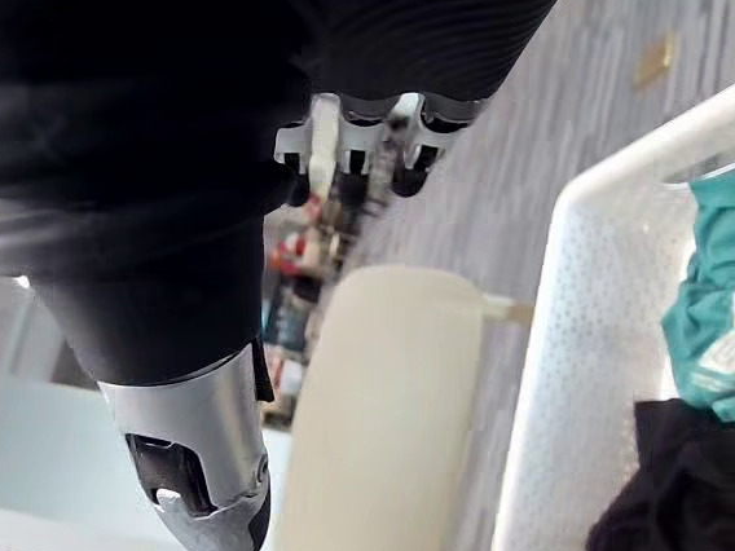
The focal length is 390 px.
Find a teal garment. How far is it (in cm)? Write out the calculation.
Pixel: (700, 324)
Edge pixels: (699, 180), (699, 406)
Apparent size = 406 − 180 = 226 px
Physical size ≈ 15.8 cm
Distance = focal length × physical size ÷ apparent size = 390 × 15.8 ÷ 226 = 27.3 cm
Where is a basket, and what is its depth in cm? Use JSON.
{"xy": [620, 246], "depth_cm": 33.6}
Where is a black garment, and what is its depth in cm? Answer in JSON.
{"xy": [663, 541], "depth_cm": 24.4}
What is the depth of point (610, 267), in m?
0.335
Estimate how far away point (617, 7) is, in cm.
116.2
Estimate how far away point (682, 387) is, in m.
0.284
